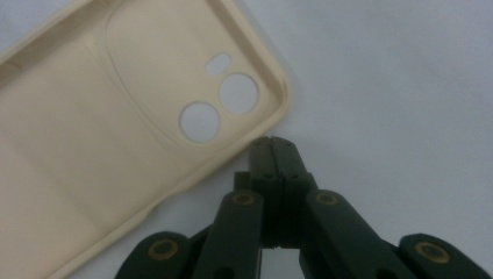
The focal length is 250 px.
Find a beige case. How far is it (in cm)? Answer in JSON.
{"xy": [129, 116], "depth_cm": 11.2}
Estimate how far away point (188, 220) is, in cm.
11.8
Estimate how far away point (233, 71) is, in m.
0.113
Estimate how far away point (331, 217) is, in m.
0.061
